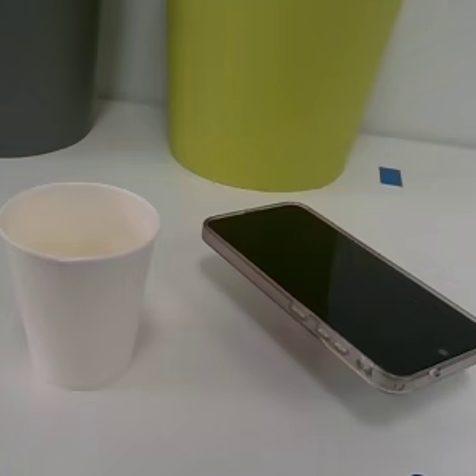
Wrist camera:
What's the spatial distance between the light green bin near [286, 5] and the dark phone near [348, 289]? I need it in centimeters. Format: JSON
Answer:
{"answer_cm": 21.5}
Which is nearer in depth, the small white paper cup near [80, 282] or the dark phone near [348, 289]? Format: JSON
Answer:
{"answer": "small white paper cup"}
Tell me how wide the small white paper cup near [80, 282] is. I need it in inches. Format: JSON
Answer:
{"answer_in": 2.3}
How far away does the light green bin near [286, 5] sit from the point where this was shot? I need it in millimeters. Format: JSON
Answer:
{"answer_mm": 421}
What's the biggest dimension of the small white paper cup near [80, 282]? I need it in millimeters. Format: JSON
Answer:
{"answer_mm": 101}
